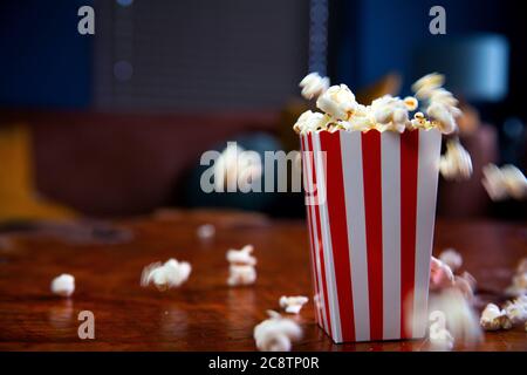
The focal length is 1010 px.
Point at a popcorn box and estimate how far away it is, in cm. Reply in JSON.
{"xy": [370, 230], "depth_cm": 67.7}
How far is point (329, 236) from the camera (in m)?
0.677
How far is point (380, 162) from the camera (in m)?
0.670
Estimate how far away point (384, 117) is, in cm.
65.9
